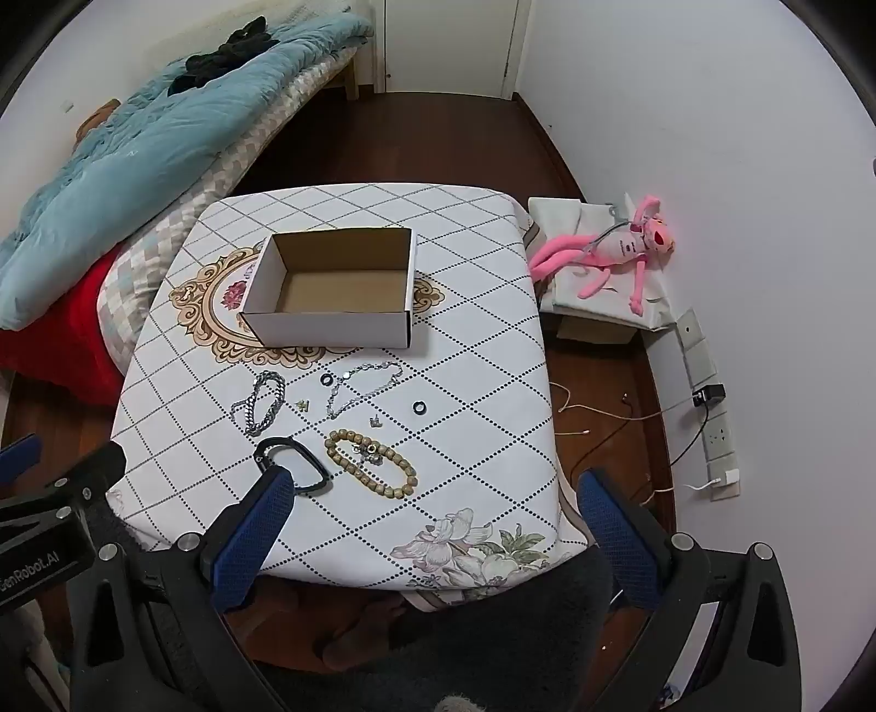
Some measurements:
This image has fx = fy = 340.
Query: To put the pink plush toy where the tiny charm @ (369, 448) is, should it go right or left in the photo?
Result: left
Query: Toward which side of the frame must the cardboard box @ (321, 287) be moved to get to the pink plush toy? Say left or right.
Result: right
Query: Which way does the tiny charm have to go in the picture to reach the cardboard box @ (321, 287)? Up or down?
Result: up
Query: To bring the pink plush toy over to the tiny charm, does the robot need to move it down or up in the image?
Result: down
